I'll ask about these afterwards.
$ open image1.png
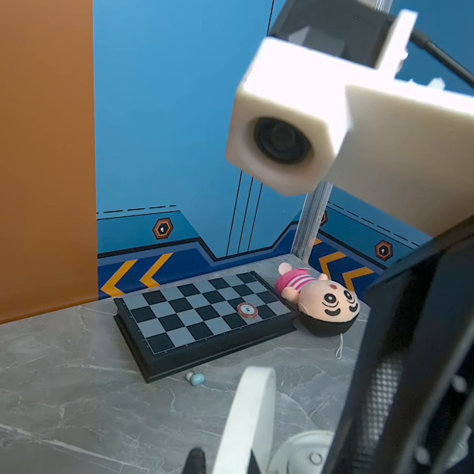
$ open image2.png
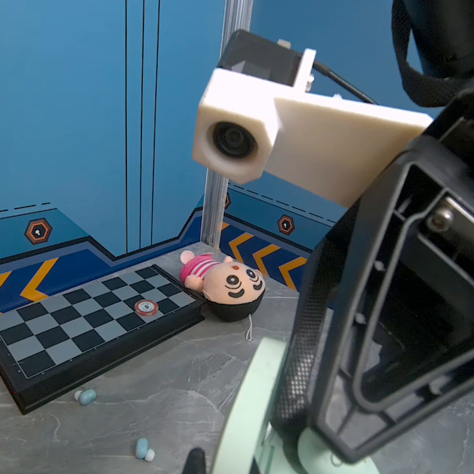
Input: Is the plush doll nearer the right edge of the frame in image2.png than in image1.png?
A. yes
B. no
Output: B. no
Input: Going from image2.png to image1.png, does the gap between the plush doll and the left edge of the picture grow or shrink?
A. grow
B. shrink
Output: A. grow
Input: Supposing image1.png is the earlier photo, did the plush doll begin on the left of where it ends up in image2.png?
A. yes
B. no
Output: B. no
